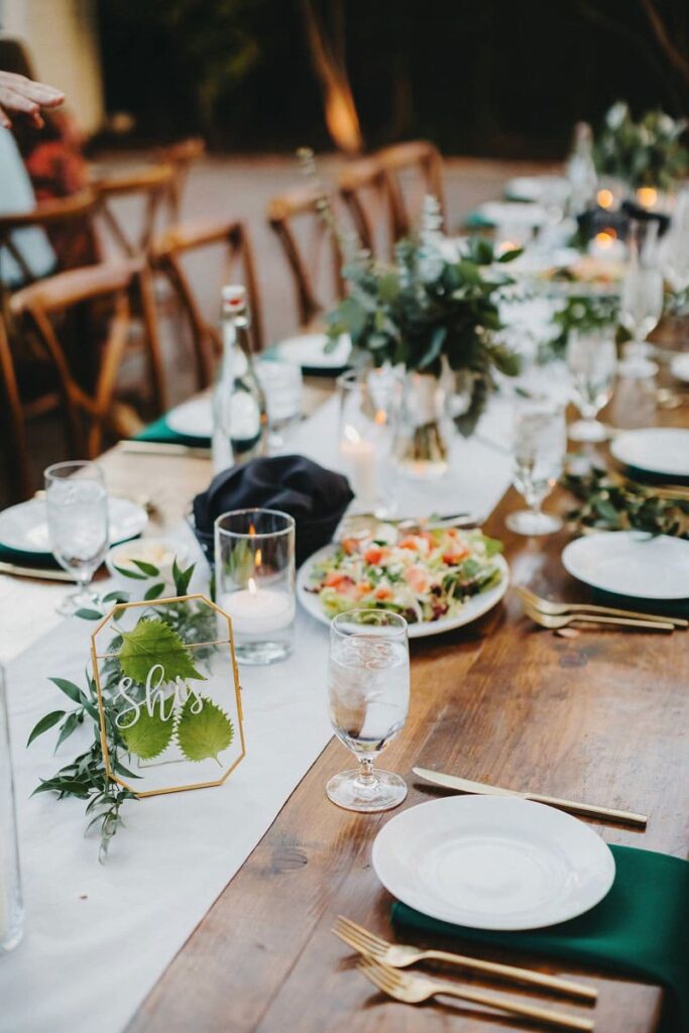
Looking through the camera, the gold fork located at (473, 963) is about 134.8 centimetres away.
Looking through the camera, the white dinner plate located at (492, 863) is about 144.0 centimetres away.
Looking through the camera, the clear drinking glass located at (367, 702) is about 149.8 centimetres away.
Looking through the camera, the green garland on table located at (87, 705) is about 155.4 centimetres away.
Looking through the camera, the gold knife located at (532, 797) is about 153.3 centimetres away.
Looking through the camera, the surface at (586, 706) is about 170.2 centimetres away.
